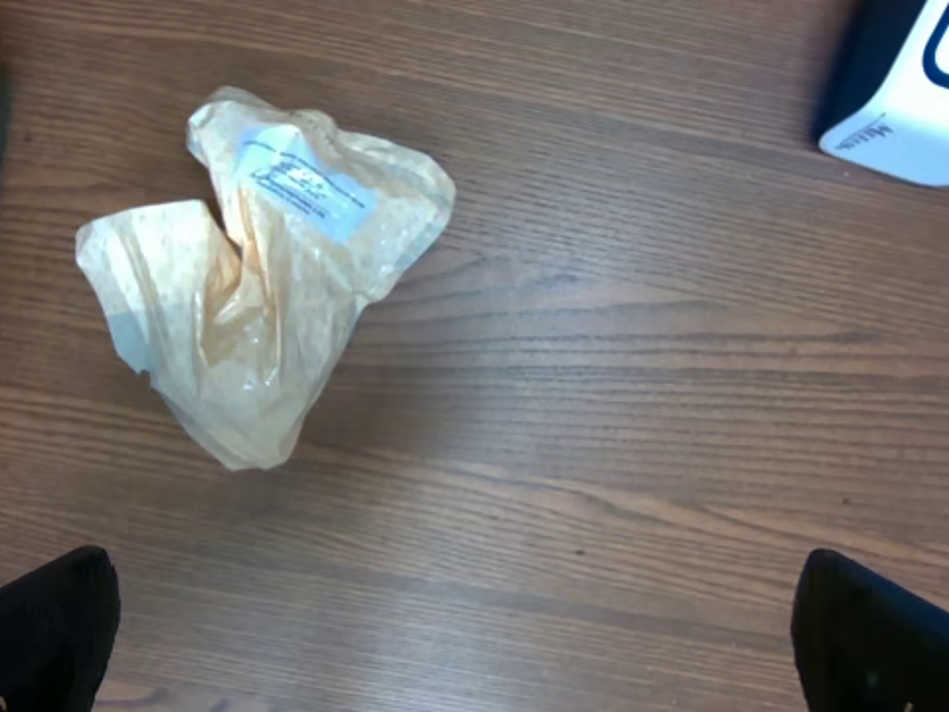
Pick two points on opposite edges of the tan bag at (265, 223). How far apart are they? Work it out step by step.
Real size ≈ 15.9 cm
Edge pixels: (155, 386), (333, 124)
Size in the image = √((333 - 155)² + (386 - 124)²) = 317 px
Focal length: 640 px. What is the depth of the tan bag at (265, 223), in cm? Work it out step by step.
Distance = focal length × real size / size in the image = 640 × 15.9 / 317 = 32.1 cm
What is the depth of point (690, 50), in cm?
36.8
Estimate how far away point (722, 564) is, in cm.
39.1
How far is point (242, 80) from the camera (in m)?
0.356
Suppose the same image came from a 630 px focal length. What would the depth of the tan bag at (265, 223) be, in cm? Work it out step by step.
Distance = focal length × real size / size in the image = 630 × 15.9 / 317 = 31.6 cm
